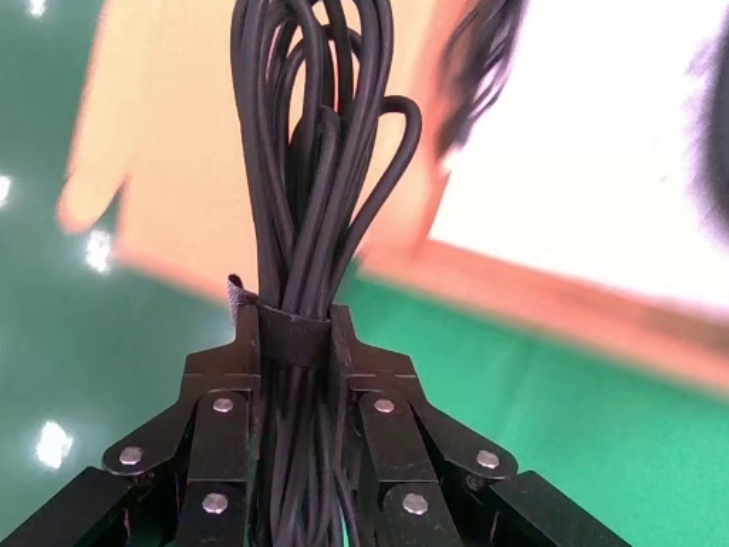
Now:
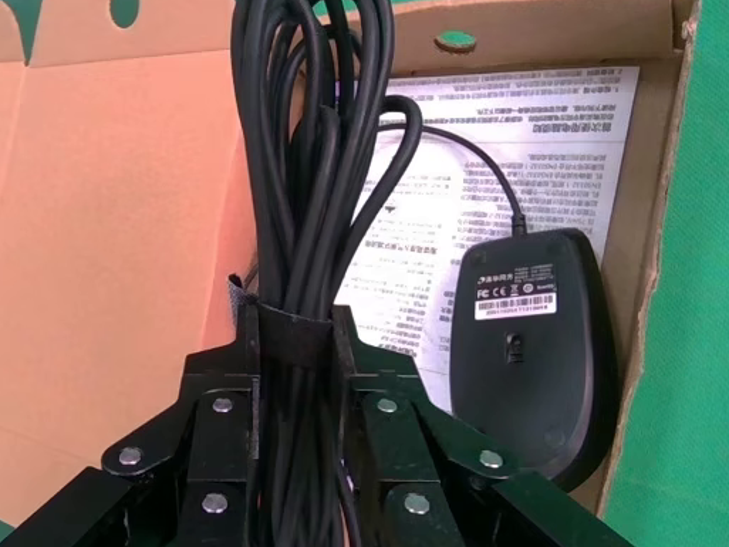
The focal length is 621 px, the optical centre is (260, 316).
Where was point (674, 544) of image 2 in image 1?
out of view
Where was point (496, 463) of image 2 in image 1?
on the gripper
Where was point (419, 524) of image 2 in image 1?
on the gripper
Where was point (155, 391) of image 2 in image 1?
hidden
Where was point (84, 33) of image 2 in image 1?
out of view
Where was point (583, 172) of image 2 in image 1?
out of view
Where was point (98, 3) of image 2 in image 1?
out of view
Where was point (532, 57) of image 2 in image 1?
out of view
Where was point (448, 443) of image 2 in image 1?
on the gripper
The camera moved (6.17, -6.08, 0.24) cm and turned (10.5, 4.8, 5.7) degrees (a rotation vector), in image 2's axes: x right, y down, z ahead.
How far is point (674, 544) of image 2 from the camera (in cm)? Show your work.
In image 1: out of view, so can't triangulate
Depth ≈ 22.6 cm
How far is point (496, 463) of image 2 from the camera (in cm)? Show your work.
In image 1: it moves with the camera, so can't triangulate
Depth ≈ 10.7 cm
